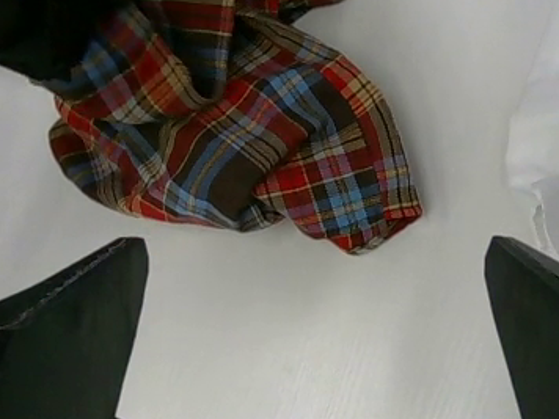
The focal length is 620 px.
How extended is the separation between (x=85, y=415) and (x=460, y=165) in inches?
13.49

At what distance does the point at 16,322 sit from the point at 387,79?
15.62 inches

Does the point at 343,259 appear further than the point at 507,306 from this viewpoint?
Yes

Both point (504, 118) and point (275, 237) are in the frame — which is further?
point (275, 237)

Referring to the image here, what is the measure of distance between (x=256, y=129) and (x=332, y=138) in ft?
0.166

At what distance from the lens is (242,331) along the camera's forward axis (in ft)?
1.492

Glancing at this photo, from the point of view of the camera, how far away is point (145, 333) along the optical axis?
19.37 inches

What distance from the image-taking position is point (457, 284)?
0.395m

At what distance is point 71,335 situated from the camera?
11.1cm

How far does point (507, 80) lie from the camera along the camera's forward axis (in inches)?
16.30

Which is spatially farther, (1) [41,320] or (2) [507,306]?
(2) [507,306]

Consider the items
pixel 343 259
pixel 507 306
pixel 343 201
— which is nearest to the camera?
pixel 507 306

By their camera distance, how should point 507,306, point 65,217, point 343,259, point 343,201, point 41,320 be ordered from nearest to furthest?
1. point 41,320
2. point 507,306
3. point 343,201
4. point 343,259
5. point 65,217

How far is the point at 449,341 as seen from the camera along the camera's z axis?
38.8 cm

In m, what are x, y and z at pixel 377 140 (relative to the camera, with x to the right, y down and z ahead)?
(0.065, -0.045, 0.399)

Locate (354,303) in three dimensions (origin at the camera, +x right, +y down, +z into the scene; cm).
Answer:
(5.1, 6.4, 42.3)

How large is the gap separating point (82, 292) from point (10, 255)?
0.512 m

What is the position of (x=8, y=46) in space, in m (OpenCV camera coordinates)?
(-0.139, -0.084, 0.319)

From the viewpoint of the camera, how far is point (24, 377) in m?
0.095

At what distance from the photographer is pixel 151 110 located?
420 mm

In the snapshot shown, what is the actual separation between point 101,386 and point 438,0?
1.357ft

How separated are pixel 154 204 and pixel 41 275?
0.614ft

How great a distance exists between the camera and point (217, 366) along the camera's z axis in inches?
17.97
